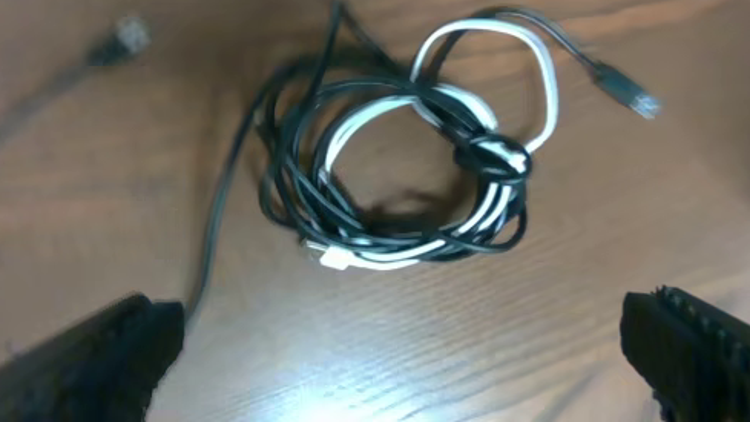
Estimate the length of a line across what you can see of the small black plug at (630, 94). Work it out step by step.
Real size ≈ 5.3 cm
Edges: (594, 67), (655, 113)
Apparent size = √((655 - 594)² + (113 - 67)²) = 76 px
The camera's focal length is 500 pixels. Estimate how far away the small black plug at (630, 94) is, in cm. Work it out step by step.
Distance from the camera = focal length · real size / apparent size = 500 · 5.3 / 76 = 34.9 cm
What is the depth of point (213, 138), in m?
0.266
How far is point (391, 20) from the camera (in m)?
0.301
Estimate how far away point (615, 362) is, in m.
0.297
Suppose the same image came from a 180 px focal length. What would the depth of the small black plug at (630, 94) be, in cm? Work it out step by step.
Distance from the camera = focal length · real size / apparent size = 180 · 5.3 / 76 = 12.6 cm
